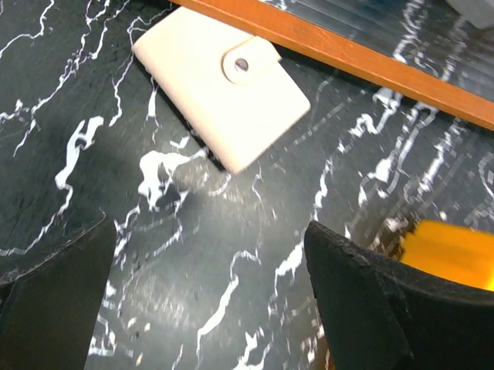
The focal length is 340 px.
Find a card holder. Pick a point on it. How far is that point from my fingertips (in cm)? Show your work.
Where the fingertips would meet: at (207, 228), depth ≈ 14.9 cm
Card holder: at (217, 71), depth ≈ 21.4 cm
Ahead = object depth − fingertip depth = 21.4 − 14.9 = 6.5 cm
Right of the fingertips ≈ 0.5 cm
Down from the fingertips ≈ -9.3 cm
Distance = √(ahead² + right² + down²) = √(6.5² + 0.5² + (-9.3)²) = 11.4 cm
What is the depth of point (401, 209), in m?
0.287
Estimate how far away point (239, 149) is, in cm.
22.0
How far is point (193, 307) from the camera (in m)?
0.244
